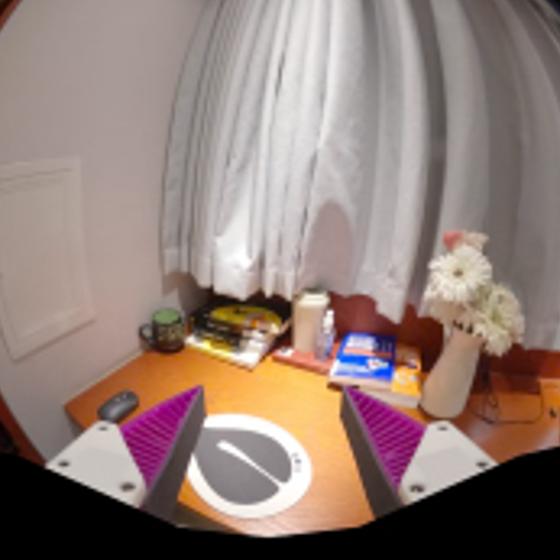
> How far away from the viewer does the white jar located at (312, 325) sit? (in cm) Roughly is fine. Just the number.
70
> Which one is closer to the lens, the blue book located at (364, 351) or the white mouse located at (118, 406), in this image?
white mouse
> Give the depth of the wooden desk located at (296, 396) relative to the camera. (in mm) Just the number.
600
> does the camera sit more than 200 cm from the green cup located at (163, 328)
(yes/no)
No
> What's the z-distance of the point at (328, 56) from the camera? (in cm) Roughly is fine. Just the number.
47
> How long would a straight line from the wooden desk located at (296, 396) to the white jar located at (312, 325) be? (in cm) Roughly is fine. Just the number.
18
